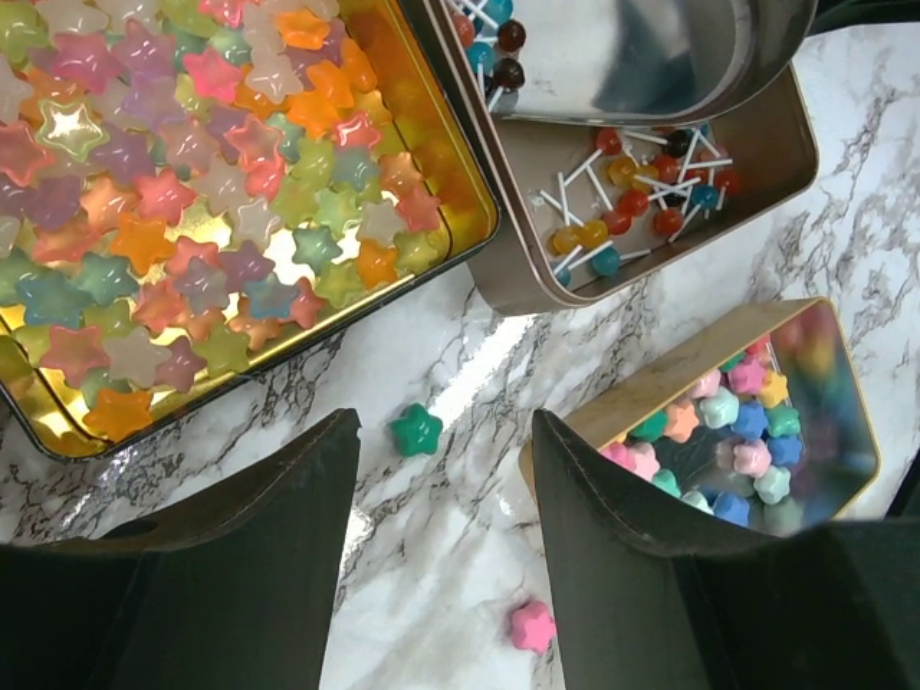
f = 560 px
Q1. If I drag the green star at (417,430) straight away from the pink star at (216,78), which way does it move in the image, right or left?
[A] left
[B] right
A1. B

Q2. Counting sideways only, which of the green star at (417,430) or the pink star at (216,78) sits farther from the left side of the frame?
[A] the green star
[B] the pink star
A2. A

